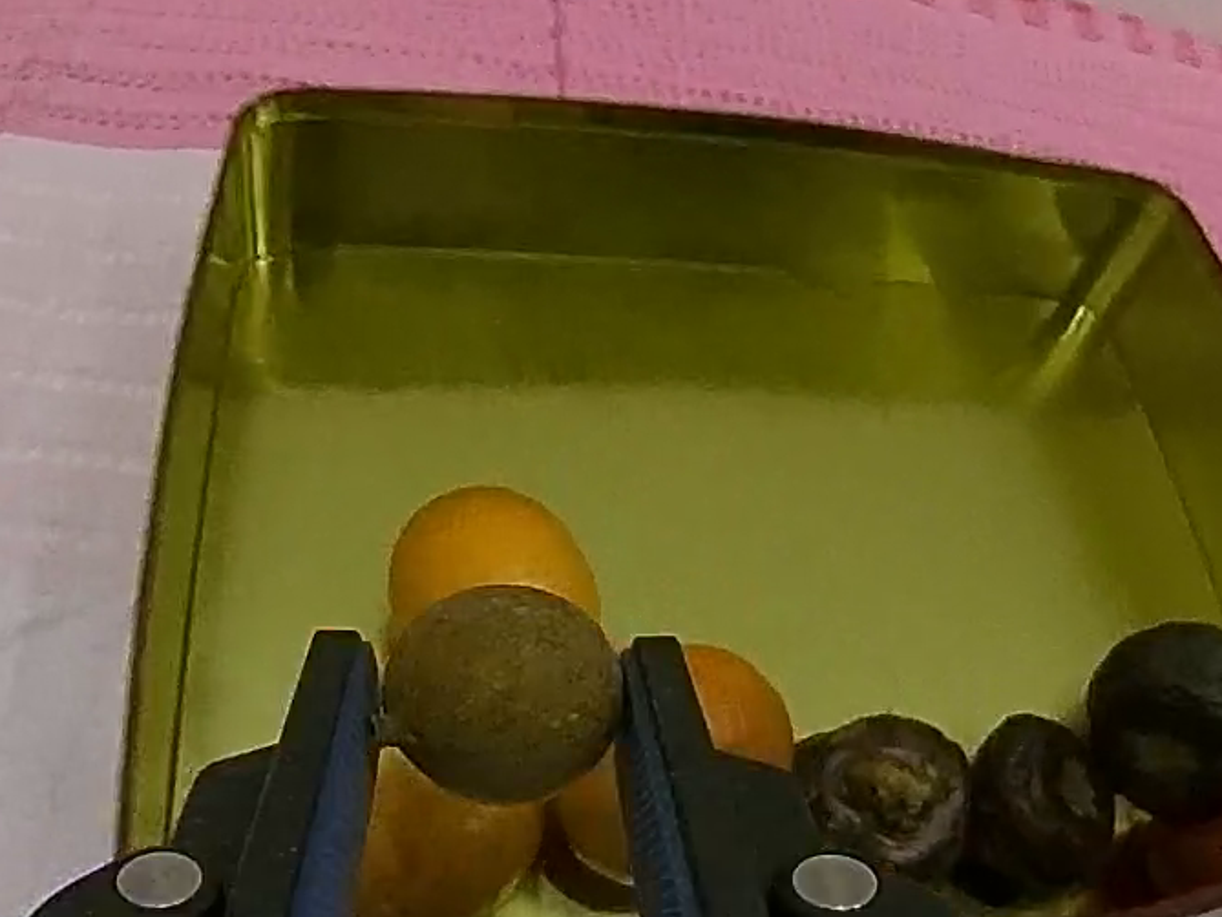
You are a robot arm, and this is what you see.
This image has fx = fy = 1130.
Operator: With the gripper opened to 5 cm, will the brown round fruit at (499, 682) fit between the fingers?
Robot: yes
Operator: Which has the larger depth value, the gold tin tray at (884, 417) or the brown round fruit at (499, 682)?
Robot: the gold tin tray
